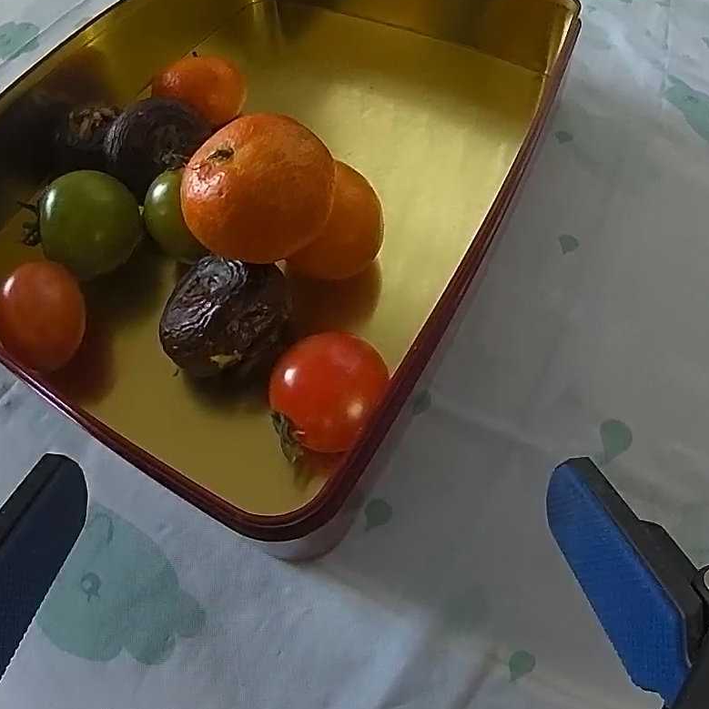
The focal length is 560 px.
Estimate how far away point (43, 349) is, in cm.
15.2
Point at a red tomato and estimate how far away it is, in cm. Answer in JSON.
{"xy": [329, 389], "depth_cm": 13.6}
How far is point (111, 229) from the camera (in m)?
0.169
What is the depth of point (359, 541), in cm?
14.0
